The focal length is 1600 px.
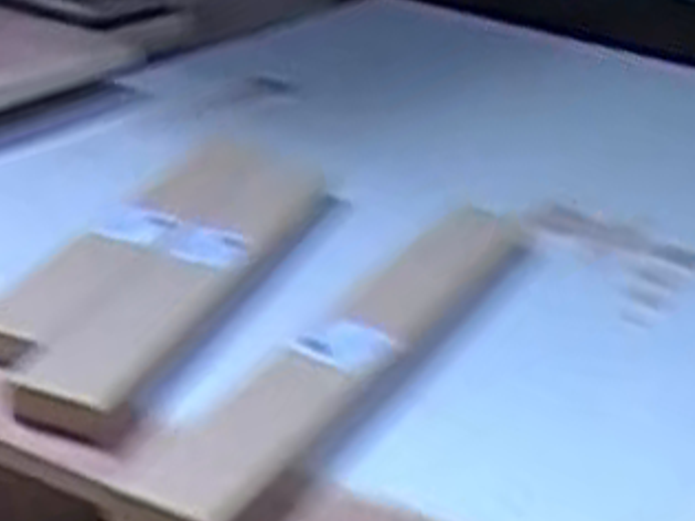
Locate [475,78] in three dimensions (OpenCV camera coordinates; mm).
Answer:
(127, -183, 1645)

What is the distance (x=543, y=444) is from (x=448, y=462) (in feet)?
0.216

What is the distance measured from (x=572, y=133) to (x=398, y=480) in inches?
39.75

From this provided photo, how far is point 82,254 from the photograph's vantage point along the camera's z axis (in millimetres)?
921

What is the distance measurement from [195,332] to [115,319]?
4.3 cm

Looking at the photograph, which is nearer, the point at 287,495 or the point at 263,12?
the point at 287,495

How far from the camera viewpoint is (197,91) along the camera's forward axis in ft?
4.378

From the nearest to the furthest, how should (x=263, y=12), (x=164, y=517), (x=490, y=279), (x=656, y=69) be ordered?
(x=164, y=517) < (x=490, y=279) < (x=263, y=12) < (x=656, y=69)

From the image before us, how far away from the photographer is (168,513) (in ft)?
2.199

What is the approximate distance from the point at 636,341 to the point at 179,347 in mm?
299

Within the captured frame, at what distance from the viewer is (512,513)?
2.564ft

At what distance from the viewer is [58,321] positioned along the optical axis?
0.841 metres

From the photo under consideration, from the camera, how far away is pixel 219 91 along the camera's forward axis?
1.366 m

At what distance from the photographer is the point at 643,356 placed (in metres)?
0.970

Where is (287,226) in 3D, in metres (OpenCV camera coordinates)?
(-0.039, -0.022, 1.056)

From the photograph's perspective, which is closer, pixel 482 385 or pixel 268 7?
pixel 482 385

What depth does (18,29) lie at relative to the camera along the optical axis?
4.218 feet

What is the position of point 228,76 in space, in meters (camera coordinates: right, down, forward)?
(-0.104, -0.162, 1.409)

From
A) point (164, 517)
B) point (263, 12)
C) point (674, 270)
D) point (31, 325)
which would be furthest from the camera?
point (263, 12)

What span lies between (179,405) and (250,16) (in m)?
0.806

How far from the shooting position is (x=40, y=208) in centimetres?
109.3

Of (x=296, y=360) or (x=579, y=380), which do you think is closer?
(x=296, y=360)

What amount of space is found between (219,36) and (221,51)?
0.058 metres
